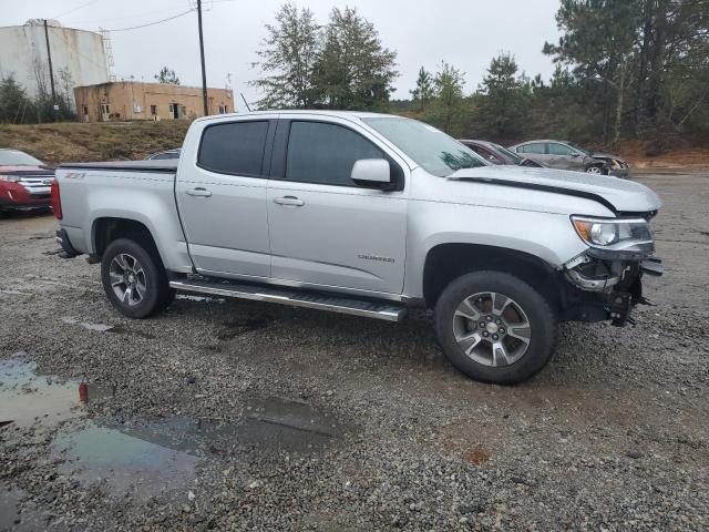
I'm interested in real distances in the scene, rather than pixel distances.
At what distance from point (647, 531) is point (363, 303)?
2.42m

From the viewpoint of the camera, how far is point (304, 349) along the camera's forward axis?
185 inches

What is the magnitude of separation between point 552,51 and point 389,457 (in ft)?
123

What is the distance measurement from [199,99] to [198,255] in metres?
57.2

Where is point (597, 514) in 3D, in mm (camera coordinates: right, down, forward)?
(1152, 1178, 2596)

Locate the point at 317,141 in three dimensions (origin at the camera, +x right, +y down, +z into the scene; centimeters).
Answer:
(-31, -103, 451)

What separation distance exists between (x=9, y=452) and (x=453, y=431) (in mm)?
2667

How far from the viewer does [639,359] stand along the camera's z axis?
435 cm

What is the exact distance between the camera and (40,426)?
11.7 feet

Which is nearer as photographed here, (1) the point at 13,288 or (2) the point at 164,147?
(1) the point at 13,288

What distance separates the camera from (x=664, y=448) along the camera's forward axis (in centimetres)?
313

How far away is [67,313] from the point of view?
230 inches

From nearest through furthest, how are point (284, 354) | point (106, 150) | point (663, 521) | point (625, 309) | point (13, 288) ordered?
point (663, 521), point (625, 309), point (284, 354), point (13, 288), point (106, 150)

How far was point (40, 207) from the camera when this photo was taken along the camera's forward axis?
12984 millimetres

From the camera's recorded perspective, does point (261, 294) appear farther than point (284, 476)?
Yes

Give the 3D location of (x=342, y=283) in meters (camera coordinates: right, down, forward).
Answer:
(-0.09, 0.14, 4.41)

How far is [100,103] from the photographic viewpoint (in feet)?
175

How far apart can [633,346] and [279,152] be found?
3.40 meters

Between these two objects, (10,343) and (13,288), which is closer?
(10,343)

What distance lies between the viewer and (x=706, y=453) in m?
3.06

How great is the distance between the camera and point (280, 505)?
2717 millimetres

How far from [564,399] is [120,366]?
3.41 m

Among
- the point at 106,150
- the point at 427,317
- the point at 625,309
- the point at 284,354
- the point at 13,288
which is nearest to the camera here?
the point at 625,309
